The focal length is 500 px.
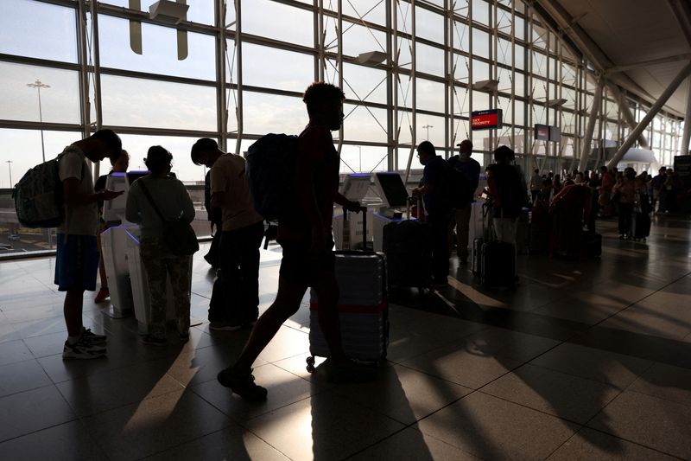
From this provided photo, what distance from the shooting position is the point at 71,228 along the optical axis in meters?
2.88

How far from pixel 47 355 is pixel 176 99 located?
6.98 m

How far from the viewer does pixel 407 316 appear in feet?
12.8

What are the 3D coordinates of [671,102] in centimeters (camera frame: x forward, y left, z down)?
(3438, -2238, -877)

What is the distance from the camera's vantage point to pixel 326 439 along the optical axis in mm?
2006

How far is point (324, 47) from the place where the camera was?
11.7m

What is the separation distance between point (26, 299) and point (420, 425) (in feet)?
13.7

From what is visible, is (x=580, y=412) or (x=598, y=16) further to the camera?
(x=598, y=16)

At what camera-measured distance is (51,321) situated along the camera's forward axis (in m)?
3.91

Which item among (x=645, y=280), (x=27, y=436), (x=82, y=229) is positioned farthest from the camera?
(x=645, y=280)

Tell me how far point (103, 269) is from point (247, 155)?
10.0ft

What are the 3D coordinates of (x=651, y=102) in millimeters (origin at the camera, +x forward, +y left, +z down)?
(33312, -20368, -8504)

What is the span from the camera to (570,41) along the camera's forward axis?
73.2ft

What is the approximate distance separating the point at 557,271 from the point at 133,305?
15.2ft

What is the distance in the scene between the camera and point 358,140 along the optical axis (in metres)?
12.4

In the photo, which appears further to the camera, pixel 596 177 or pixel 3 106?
pixel 596 177

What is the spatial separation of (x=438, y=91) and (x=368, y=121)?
3.57 meters

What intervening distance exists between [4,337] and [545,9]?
22187 millimetres

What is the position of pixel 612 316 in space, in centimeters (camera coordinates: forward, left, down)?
(386, -206, 66)

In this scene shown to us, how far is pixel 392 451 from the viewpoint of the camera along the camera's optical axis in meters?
1.90

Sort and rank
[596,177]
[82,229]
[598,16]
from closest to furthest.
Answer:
[82,229] → [596,177] → [598,16]

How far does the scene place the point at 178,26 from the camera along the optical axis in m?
9.18

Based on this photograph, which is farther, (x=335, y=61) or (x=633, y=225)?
(x=335, y=61)
